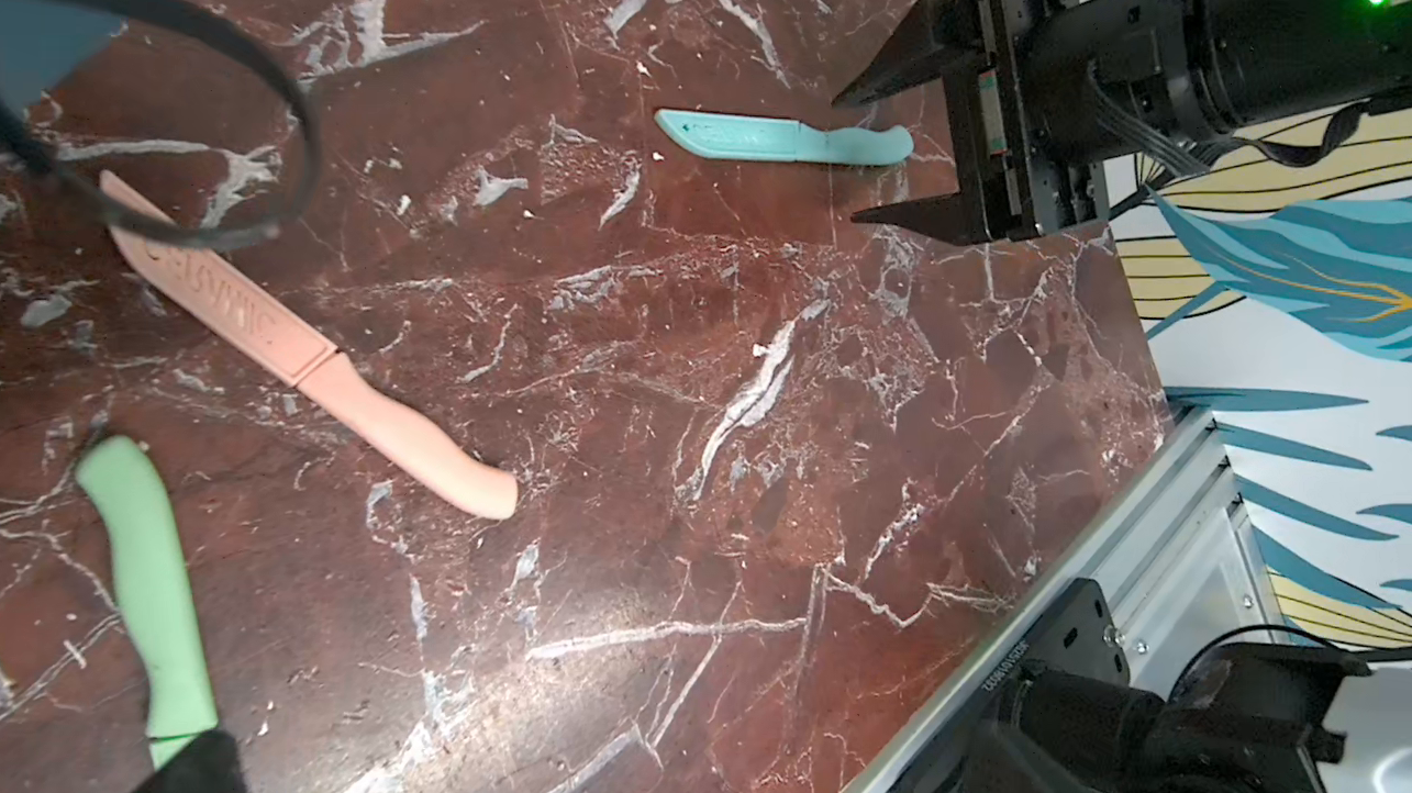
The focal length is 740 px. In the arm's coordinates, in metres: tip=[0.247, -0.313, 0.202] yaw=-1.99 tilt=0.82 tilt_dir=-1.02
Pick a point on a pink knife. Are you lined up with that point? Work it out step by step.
Pink knife: at (325, 368)
Where the gripper would land if lowered vertically: (319, 586)
Error right in the picture: about -0.003 m
Error up in the picture: about 0.070 m
Picture right, in the arm's axes = (cos(yaw), sin(yaw)) = (cos(-1.99), sin(-1.99)) = (-0.407, -0.913)
Picture up, in the arm's axes = (-sin(yaw), cos(yaw)) = (0.913, -0.407)
Move = error right * picture right + error up * picture up = -0.003 * (-0.407, -0.913) + 0.070 * (0.913, -0.407) = (0.065, -0.026) m
Goal = tip + move = (0.247, -0.313) + (0.065, -0.026) = (0.312, -0.339) m
Distance to move = sqrt(0.065^2 + (-0.026)^2) = 0.070 m
Lined up (within 0.02 m)? 0.070 >= 0.02, so no
